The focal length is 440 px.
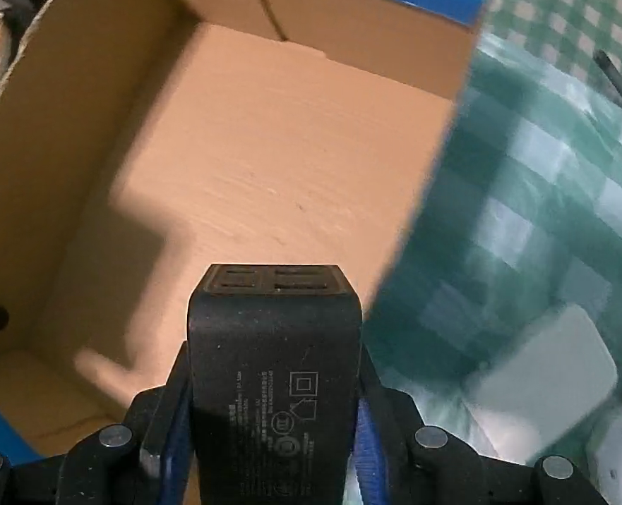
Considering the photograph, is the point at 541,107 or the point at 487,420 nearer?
the point at 487,420

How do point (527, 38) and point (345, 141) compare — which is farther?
point (527, 38)

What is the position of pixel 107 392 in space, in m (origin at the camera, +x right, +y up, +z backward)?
(-0.141, -0.100, -0.271)

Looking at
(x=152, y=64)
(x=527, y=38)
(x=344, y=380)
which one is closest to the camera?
(x=344, y=380)

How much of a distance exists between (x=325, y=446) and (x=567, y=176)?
9.01 inches

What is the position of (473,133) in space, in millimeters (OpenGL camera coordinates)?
(101, 72, -248)

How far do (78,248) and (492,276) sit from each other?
280mm

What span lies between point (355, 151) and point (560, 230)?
137mm

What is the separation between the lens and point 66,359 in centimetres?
27.9

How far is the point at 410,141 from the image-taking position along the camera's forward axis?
0.830 ft

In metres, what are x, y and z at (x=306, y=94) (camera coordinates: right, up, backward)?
(-0.002, 0.101, -0.267)

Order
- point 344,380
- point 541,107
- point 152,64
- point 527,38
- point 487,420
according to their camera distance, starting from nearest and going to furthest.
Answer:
1. point 344,380
2. point 487,420
3. point 541,107
4. point 152,64
5. point 527,38

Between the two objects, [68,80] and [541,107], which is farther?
[541,107]

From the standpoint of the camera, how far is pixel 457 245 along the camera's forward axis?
244mm

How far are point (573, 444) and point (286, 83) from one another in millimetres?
298

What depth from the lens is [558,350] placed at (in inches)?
8.01

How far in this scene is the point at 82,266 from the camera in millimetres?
283

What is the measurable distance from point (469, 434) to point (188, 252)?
8.21 inches

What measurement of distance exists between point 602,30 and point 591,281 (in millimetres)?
586

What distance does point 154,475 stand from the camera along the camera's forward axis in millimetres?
69

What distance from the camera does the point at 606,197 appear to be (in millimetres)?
229

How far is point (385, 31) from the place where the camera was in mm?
211

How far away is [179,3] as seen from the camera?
264mm
